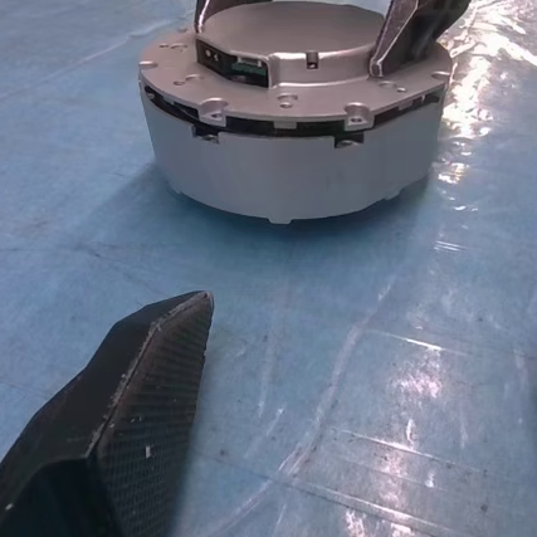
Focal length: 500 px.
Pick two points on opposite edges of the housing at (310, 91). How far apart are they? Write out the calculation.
Physical size ≈ 8.6 cm
Opposite edges: (140, 91), (450, 91)
Apparent size = 450 − 140 = 310 px
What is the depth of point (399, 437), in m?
0.102
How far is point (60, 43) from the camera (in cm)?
26.4
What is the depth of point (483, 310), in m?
0.129
